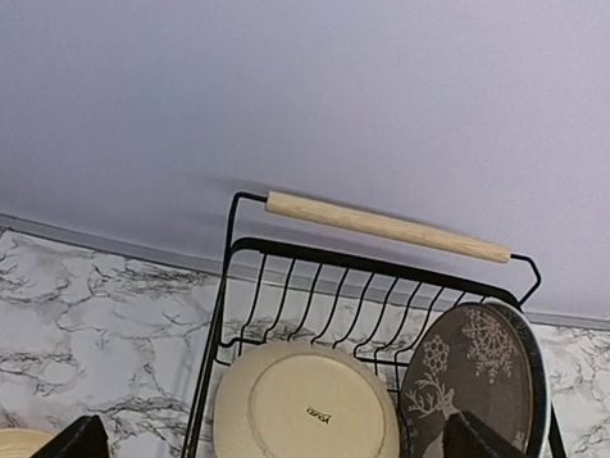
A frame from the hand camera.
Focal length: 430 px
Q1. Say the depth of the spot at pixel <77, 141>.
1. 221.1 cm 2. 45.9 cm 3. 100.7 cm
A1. 2

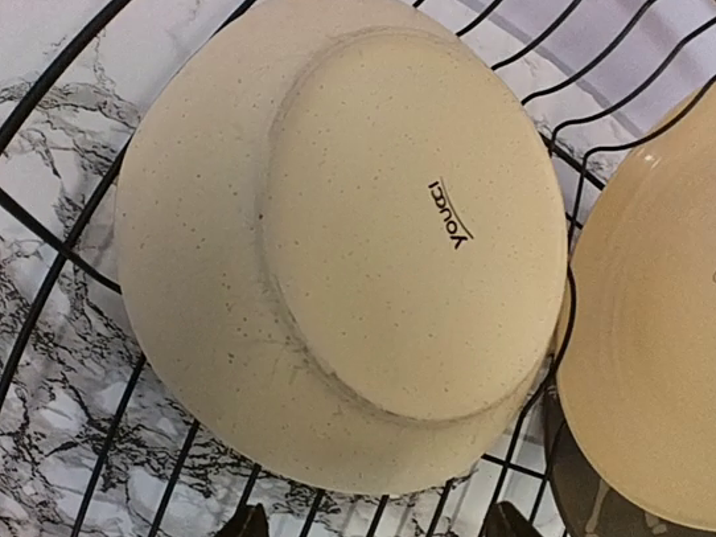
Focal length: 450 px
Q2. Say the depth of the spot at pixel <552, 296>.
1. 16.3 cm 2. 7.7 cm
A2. 1

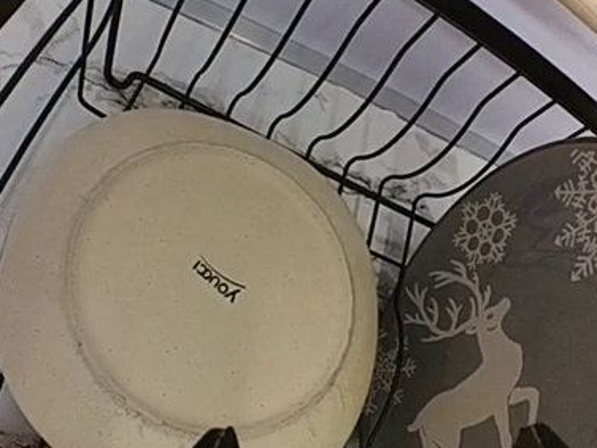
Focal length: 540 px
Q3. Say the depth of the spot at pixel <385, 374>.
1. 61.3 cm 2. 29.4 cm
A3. 2

